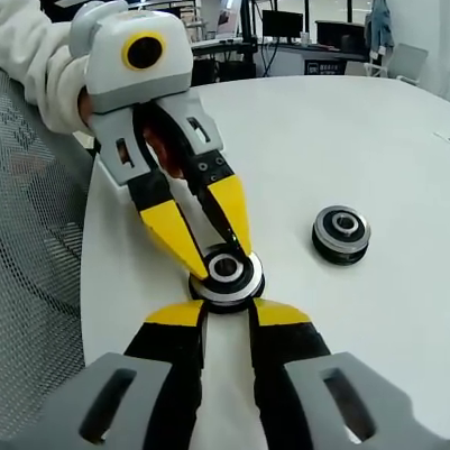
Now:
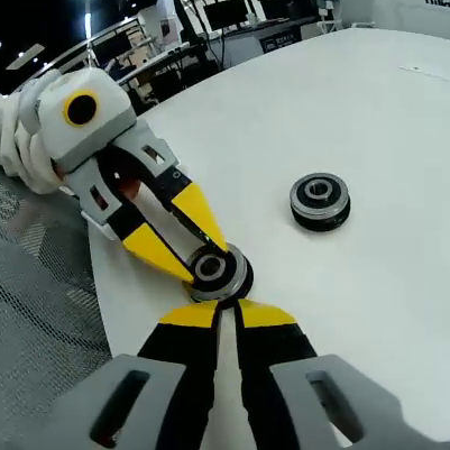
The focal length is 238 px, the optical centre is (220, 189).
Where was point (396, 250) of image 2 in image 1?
[398, 303]
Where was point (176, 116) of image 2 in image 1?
[211, 104]
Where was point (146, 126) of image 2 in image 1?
[197, 98]
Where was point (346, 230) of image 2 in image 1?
[358, 269]
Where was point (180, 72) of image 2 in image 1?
[218, 64]
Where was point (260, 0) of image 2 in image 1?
[318, 23]
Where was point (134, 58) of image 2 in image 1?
hidden
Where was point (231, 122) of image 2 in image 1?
[266, 129]
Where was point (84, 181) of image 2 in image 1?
[113, 129]
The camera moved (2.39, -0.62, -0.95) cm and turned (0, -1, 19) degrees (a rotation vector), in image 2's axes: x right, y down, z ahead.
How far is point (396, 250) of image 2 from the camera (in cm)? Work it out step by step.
In image 1: (398, 303)
Lens distortion: too large to triangulate
Depth: about 11.4 cm
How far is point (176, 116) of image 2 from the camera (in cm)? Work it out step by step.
In image 1: (211, 104)
Lens distortion: small
Corrected for the turn = (211, 104) rotated by (0, 1, -19) degrees = (188, 111)
Shift in x = 188 - 176 = 12 px
Pixels from centre = 188 - 220 = -32 px
Depth = (focal length * move right - pixels from centre * move ahead) / shift = (238 * 2.39 - (-32) * (-0.95)) / 12 = (568.82 - 30.4) / 12 = 538.42 / 12 = 44.9 cm
